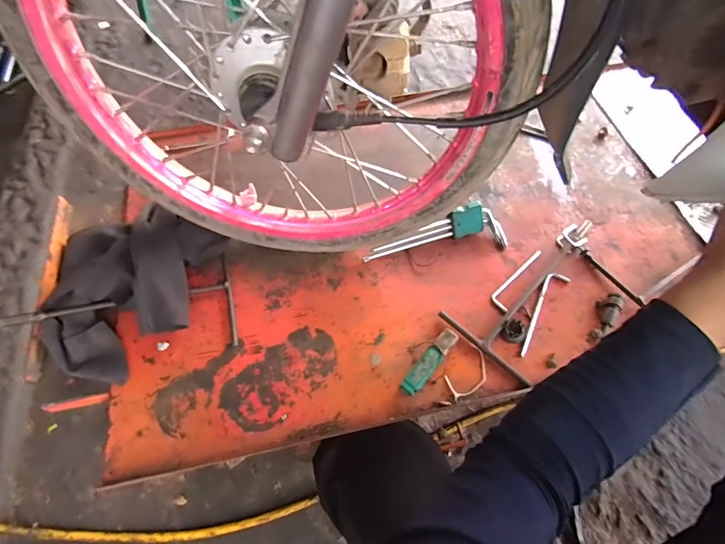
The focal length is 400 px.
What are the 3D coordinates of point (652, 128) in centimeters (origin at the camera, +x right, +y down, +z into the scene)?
(55.4, -27.5, 76.5)

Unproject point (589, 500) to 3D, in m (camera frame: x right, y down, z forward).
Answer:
(0.476, 0.479, 0.841)

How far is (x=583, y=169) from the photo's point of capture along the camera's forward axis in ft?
2.37

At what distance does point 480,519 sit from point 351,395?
268 millimetres

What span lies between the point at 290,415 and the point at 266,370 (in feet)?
0.23

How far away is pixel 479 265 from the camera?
0.62 metres

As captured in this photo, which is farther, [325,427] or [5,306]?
[5,306]

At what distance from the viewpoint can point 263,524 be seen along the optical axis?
2.621 feet

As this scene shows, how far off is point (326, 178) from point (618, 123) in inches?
23.80

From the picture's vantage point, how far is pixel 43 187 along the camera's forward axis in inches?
48.17

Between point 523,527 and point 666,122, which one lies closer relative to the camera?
point 523,527

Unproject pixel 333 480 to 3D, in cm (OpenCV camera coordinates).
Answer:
(-4.3, 30.6, 58.7)

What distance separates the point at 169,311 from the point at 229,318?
7.9cm

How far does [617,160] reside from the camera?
72.4 centimetres

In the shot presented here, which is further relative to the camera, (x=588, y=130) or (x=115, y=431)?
(x=588, y=130)

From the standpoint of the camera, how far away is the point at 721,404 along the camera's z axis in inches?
36.06

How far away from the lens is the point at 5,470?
85.5cm

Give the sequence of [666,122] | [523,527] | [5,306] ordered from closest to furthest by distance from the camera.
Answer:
[523,527] < [666,122] < [5,306]

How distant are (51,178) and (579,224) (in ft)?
4.79

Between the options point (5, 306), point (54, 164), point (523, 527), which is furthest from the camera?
point (54, 164)

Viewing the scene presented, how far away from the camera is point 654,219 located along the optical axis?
65.8 centimetres

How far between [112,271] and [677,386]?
0.65 metres

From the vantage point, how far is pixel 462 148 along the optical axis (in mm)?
455
